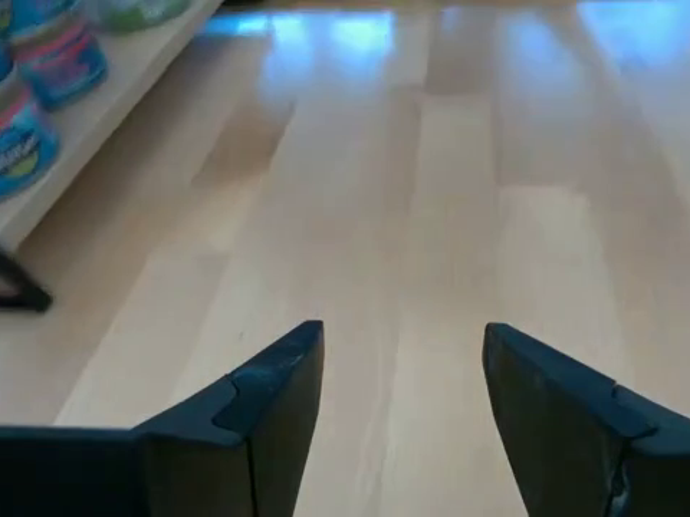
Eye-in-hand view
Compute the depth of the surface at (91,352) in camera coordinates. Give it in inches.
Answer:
8.6in
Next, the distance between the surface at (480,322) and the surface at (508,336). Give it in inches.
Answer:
4.3in
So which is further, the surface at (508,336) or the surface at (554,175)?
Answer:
the surface at (554,175)
